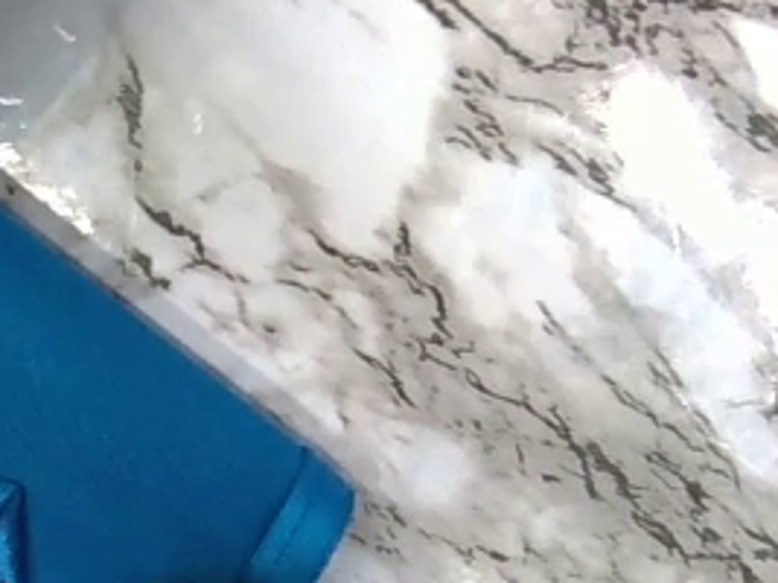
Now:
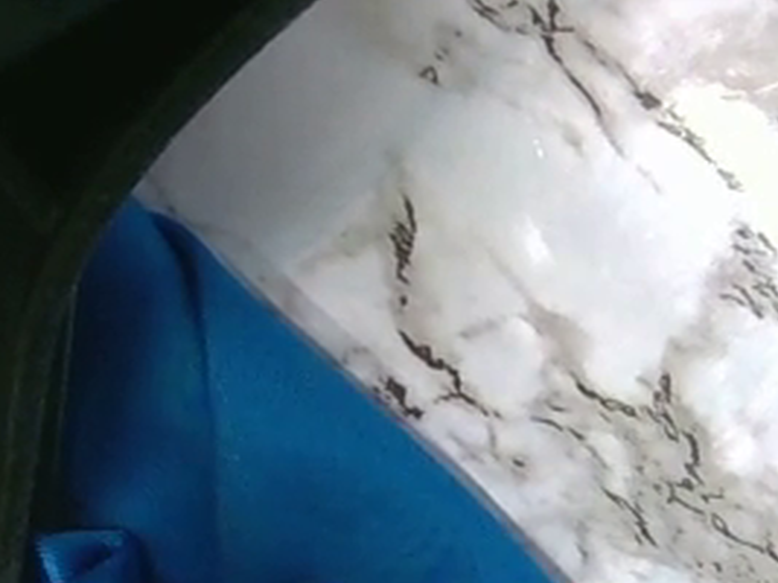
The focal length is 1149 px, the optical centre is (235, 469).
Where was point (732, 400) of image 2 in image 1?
[471, 248]
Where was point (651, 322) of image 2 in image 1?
[382, 171]
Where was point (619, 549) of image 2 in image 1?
[378, 413]
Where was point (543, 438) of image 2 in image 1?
[291, 301]
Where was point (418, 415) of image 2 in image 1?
[165, 286]
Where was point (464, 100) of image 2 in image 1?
out of view
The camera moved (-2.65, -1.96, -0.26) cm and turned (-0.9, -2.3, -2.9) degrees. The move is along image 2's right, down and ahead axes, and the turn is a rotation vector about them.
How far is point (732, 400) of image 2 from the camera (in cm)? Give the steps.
Same point in image 1: (471, 248)
Lens distortion: small
With the camera's turn undone = (471, 248) rotated by (0.9, 2.3, 2.9) degrees = (532, 241)
Parallax in x = 532 − 732 = -200 px
Pixels from centre = 532 − 235 = 297 px
Depth = (focal length × move right − pixels from centre × move ahead) ÷ parallax = (1149 × (-2.65) − 297 × (-0.26)) ÷ (-200) = (-3044.85 − (-77.22)) ÷ (-200) = -2967.63 ÷ (-200) = 14.8 cm
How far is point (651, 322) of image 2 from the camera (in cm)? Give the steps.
Same point in image 1: (382, 171)
Lens distortion: small
With the camera's turn undone = (382, 171) rotated by (0.9, 2.3, 2.9) degrees = (445, 159)
Parallax in x = 445 − 651 = -206 px
Pixels from centre = 445 − 235 = 210 px
Depth = (focal length × move right − pixels from centre × move ahead) ÷ parallax = (1149 × (-2.65) − 210 × (-0.26)) ÷ (-206) = (-3044.85 − (-54.6)) ÷ (-206) = -2990.25 ÷ (-206) = 14.5 cm
